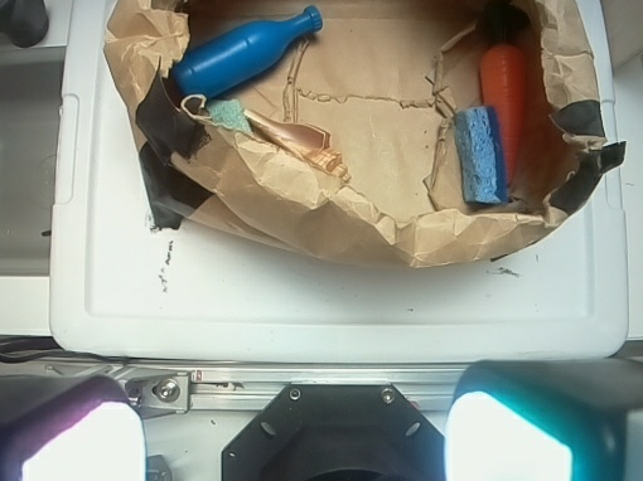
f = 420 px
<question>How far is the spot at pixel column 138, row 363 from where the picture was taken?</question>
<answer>27.9 centimetres.</answer>
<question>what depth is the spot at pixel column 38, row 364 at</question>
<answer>28.1 centimetres.</answer>
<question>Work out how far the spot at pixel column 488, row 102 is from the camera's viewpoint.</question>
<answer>29.7 centimetres.</answer>
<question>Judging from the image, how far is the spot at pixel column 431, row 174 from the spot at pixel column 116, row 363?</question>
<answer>26.1 centimetres.</answer>
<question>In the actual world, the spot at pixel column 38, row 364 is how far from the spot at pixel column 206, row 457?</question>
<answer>14.3 centimetres.</answer>
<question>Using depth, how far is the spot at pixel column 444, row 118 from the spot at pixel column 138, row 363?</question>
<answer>28.0 centimetres.</answer>
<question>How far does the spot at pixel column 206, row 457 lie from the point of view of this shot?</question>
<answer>27.8 centimetres.</answer>
